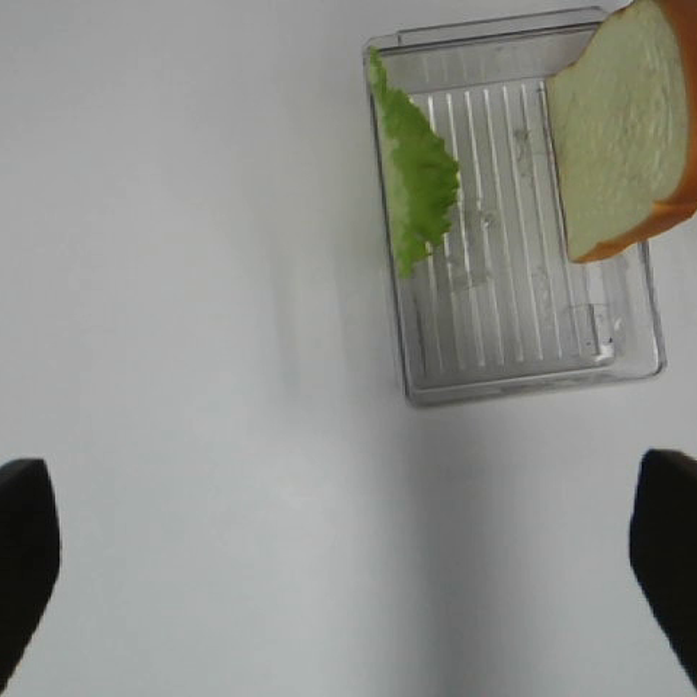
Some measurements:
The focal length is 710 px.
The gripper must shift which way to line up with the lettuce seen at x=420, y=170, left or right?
Right

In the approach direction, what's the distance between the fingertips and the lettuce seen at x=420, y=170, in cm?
30 centimetres

